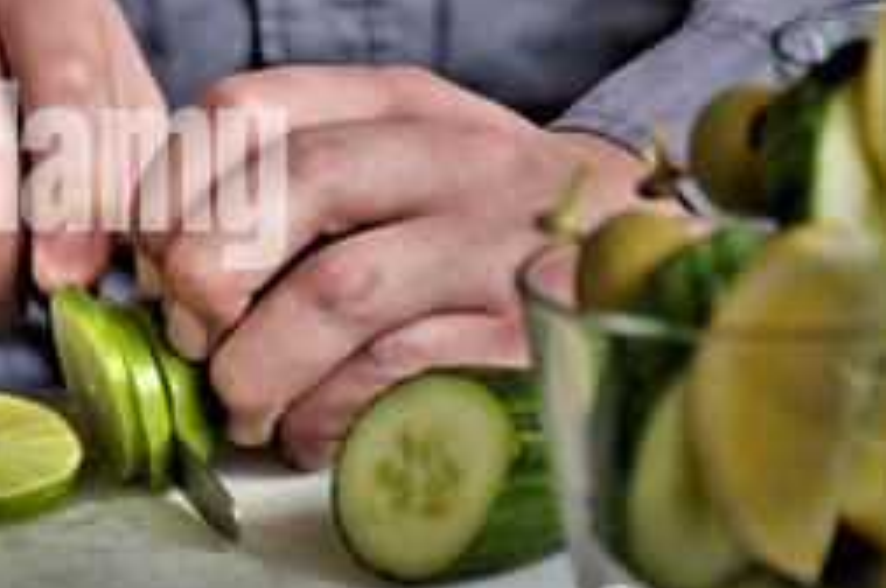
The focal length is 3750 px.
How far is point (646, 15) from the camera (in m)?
1.179
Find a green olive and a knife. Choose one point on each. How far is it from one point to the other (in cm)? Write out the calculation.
Green olive: pixel (733, 148), depth ≈ 80.2 cm
Knife: pixel (204, 491), depth ≈ 89.7 cm
Offset in the image plane ≈ 13.7 cm
Depth offset = 89.7 - 80.2 = 9.5 cm
Straight-line distance = sqrt(offset in the image plane^2 + depth offset^2) = sqrt(13.7^2 + 9.5^2) = 16.7 cm
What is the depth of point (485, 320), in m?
0.958
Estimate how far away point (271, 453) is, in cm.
94.3
